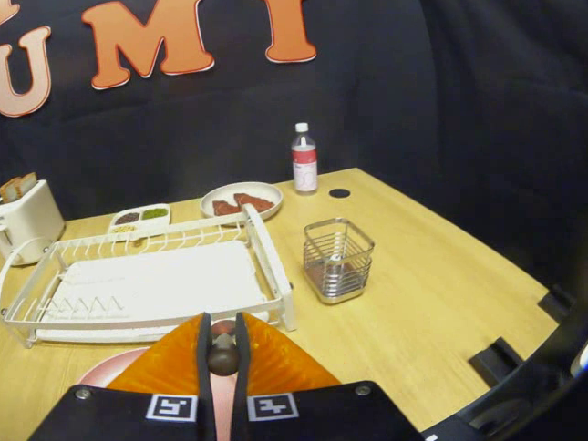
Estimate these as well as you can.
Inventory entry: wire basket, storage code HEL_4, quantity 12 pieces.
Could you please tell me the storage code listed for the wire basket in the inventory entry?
The storage code listed for the wire basket is HEL_4.
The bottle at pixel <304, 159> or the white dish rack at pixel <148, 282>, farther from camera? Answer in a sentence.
Out of the bottle at pixel <304, 159> and the white dish rack at pixel <148, 282>, the one further from the camera is the bottle.
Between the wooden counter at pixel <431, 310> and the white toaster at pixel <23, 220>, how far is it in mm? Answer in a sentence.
Between the white toaster at pixel <23, 220> and the wooden counter at pixel <431, 310>, the distance is 723 millimeters.
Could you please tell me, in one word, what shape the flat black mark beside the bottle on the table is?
Round
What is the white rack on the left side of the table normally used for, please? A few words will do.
Drying washed dishes
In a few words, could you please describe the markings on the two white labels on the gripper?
Black-and-white square marker patterns
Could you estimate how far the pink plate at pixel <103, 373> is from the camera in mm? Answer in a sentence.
The range from the camera to the pink plate at pixel <103, 373> is 241 millimeters.
